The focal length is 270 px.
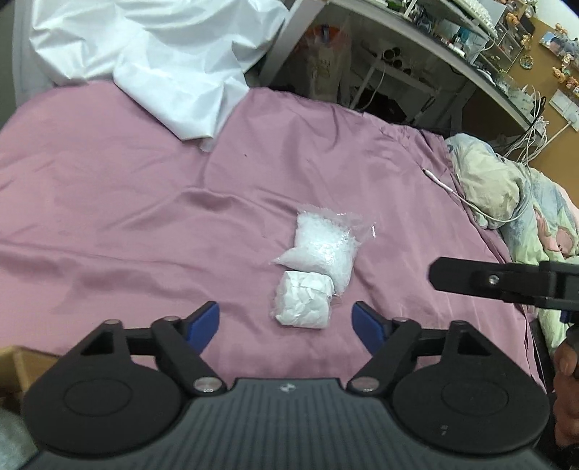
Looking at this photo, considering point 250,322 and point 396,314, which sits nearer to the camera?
point 250,322

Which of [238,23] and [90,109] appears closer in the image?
[90,109]

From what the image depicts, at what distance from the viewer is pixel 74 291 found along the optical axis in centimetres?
17.2

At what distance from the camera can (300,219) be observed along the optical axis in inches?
10.54

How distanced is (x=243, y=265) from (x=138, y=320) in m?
0.10

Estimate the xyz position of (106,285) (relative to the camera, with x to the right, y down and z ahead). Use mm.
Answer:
(-149, 36, 186)

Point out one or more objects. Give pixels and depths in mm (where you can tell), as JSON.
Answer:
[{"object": "white cable", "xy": [449, 189]}, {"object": "crumpled white sheet", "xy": [156, 54], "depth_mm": 378}, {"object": "purple bedsheet", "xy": [145, 217], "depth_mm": 232}, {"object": "cardboard box", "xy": [18, 362]}, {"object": "patterned quilt", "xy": [507, 203], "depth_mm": 394}]

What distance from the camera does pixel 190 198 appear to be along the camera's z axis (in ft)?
0.84

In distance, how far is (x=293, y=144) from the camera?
0.35m

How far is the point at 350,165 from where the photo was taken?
14.38 inches

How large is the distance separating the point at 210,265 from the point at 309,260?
0.09 meters

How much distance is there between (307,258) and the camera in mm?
227

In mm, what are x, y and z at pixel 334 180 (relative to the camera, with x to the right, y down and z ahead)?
(60, -77, 334)

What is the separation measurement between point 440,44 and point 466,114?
792 millimetres

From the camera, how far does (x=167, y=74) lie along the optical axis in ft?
1.23

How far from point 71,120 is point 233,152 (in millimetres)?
261

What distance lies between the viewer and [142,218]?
0.23m

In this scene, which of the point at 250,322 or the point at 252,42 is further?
the point at 252,42
